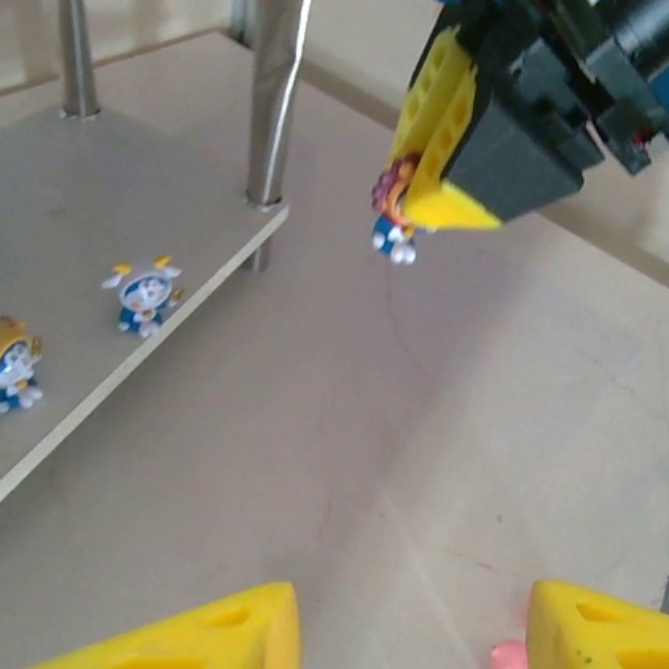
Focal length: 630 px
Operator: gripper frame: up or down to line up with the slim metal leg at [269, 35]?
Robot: Up.
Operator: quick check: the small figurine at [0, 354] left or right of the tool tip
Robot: Left.
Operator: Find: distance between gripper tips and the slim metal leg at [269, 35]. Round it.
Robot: 40 cm.
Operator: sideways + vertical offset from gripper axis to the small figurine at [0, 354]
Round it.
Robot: 19 cm left, 4 cm down.
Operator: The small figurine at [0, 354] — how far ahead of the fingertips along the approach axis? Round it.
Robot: 19 cm.
